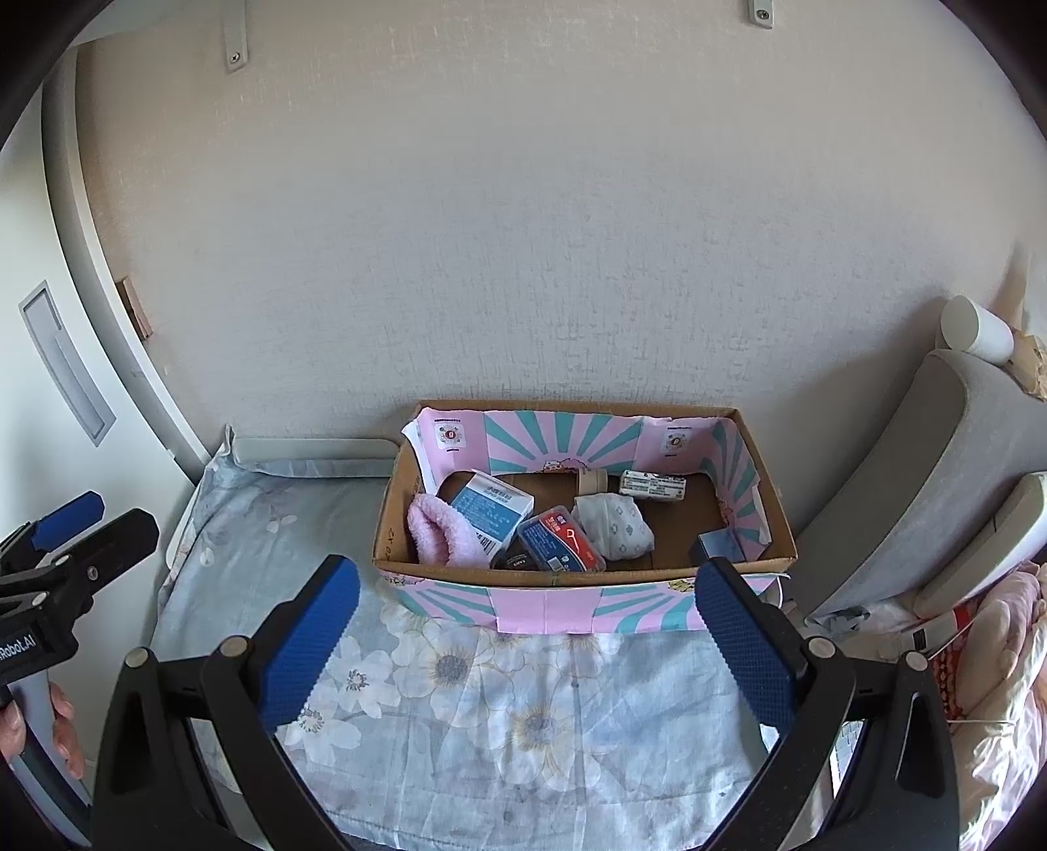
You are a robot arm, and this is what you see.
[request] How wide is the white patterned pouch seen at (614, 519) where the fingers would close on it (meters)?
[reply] 0.052 m.
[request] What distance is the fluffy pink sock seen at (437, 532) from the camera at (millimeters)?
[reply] 300 mm.
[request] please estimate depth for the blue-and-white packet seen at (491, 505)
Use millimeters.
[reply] 363 mm.
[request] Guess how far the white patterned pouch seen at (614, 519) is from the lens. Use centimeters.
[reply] 34.5 cm.
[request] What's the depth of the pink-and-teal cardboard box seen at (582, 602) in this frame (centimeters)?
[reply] 26.1 cm.
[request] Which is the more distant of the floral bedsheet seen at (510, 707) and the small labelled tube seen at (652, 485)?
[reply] The small labelled tube.
